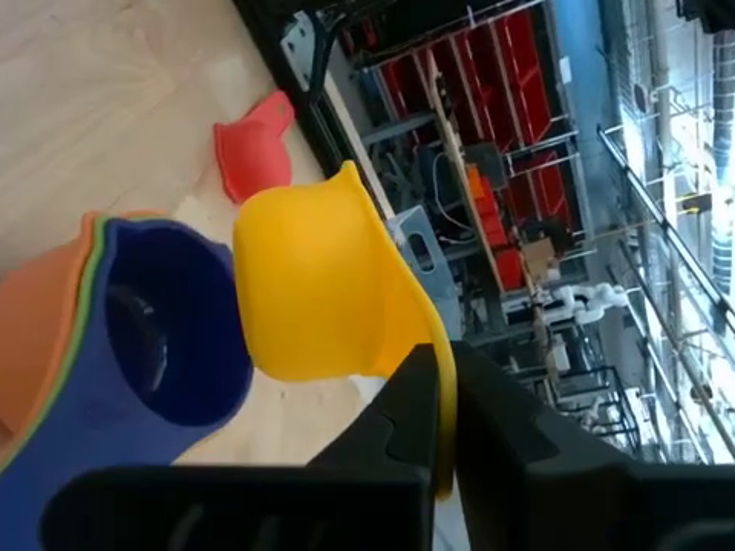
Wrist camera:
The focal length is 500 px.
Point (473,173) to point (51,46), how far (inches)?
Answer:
approx. 121.6 inches
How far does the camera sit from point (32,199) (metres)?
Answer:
approx. 0.195 metres
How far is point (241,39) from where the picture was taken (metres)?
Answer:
approx. 0.403 metres
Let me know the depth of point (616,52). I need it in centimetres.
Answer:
approx. 399.2 centimetres
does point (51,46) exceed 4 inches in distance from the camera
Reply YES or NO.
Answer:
YES
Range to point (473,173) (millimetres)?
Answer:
approx. 3151 millimetres
